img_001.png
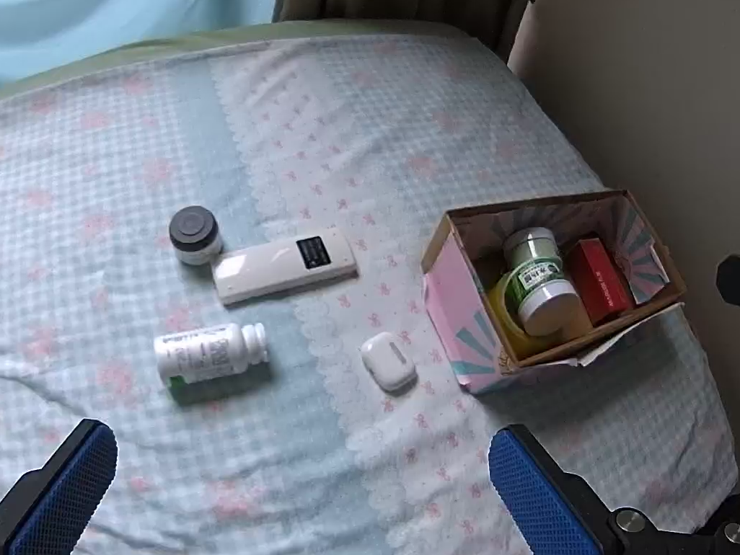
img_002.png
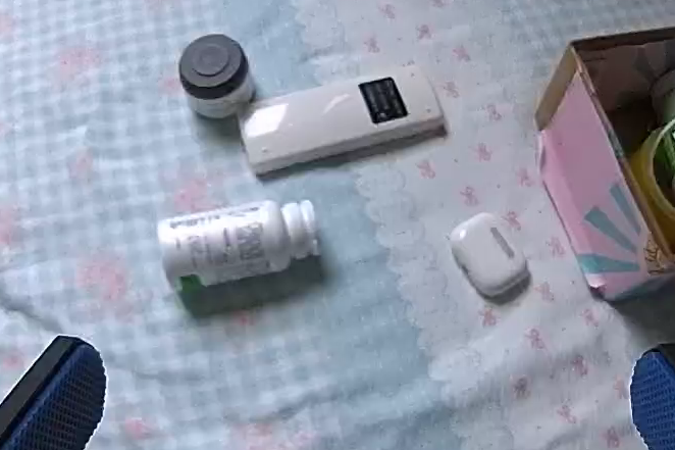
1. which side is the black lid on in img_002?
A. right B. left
B
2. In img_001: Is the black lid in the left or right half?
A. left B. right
A
